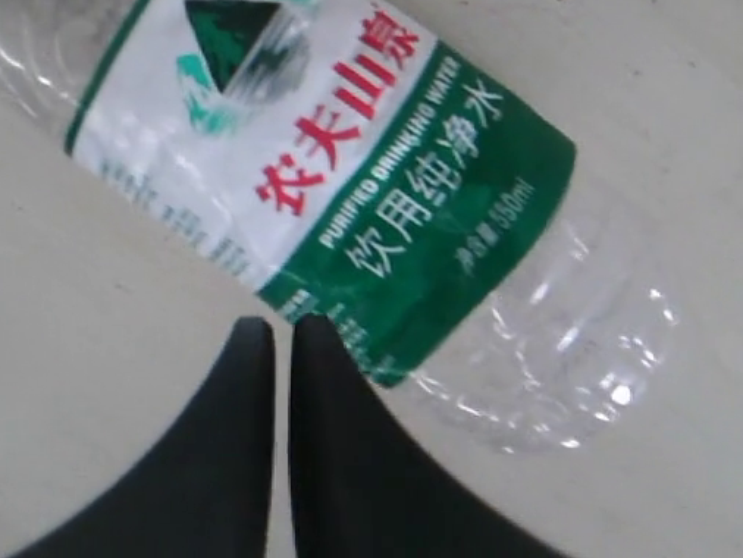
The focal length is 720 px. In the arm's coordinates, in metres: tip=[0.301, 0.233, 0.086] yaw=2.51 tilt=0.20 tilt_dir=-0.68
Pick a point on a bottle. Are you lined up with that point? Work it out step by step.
Bottle: pixel (334, 147)
Spot straight below the gripper: (319, 260)
Offset right in the picture ~ 0.001 m
Offset up in the picture ~ 0.026 m
Picture right, in the arm's axes = (cos(yaw), sin(yaw)) = (cos(2.51), sin(2.51)) = (-0.807, 0.590)
Picture up, in the arm's axes = (-sin(yaw), cos(yaw)) = (-0.590, -0.807)
Move = offset right * picture right + offset up * picture up = 0.001 * (-0.807, 0.590) + 0.026 * (-0.590, -0.807) = (-0.016, -0.020) m
Goal = tip + move = (0.301, 0.233) + (-0.016, -0.020) = (0.285, 0.213) m
Length of the move = sqrt((-0.016)**2 + (-0.020)**2) = 0.026 m
Lined up (within 0.02 m)? 0.026 >= 0.02, so no
